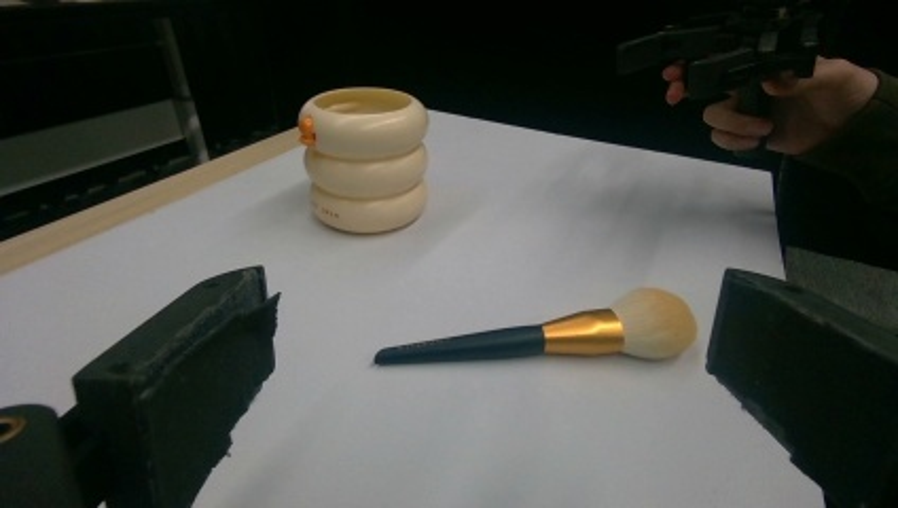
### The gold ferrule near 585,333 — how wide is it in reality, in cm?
2.5 cm.

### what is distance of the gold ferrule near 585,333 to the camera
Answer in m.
0.269 m.

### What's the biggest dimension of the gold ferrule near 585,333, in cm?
4.6 cm.

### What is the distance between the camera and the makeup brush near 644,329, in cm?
26.4 cm.

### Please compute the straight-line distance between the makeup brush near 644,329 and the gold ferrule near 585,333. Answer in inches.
1.3 in.

